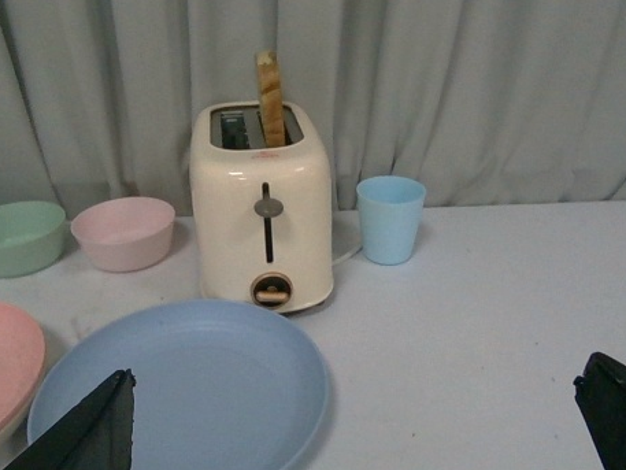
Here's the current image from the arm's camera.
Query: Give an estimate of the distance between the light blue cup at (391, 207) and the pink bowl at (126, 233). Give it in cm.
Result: Around 33.3 cm.
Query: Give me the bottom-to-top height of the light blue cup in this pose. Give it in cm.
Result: Around 8.2 cm.
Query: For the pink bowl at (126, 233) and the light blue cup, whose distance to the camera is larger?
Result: The pink bowl.
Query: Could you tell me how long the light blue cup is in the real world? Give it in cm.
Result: Around 10.8 cm.
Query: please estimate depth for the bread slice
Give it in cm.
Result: Around 52.2 cm.
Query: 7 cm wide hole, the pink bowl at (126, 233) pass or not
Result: No.
